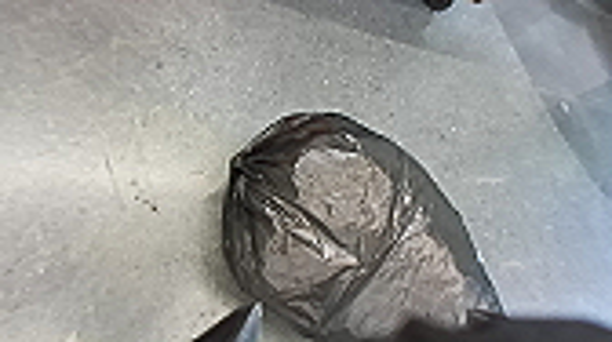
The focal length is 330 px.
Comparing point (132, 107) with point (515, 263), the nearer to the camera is point (132, 107).
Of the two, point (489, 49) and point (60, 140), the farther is point (489, 49).
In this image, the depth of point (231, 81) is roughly 0.602 metres.
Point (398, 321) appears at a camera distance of 0.371 metres.
